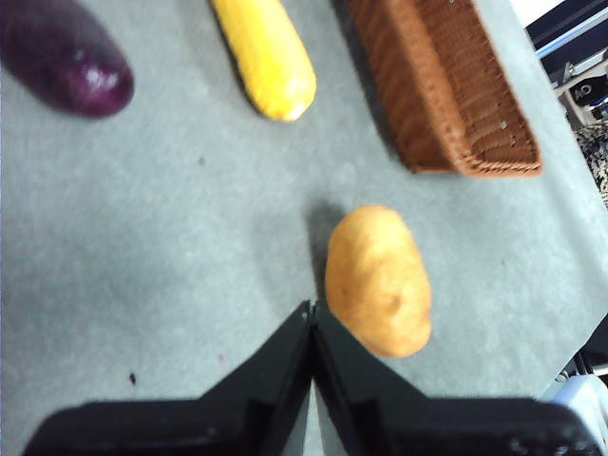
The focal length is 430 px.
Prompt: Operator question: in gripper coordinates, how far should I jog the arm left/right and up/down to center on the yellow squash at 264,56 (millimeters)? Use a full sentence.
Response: To line the gripper up with the yellow squash at 264,56 in its own frame, it should move 29mm to the left and 78mm up.

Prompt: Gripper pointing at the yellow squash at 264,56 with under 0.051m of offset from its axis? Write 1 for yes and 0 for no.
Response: 0

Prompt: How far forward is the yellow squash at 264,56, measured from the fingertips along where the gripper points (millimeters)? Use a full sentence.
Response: The along-axis distance from the fingertips to the yellow squash at 264,56 works out to 180mm.

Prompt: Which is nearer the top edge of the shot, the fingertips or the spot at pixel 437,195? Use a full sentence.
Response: The spot at pixel 437,195 is closer to the top edge than the fingertips.

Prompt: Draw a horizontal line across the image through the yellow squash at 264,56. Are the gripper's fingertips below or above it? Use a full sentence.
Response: The gripper's fingertips appear below the yellow squash at 264,56 in the image.

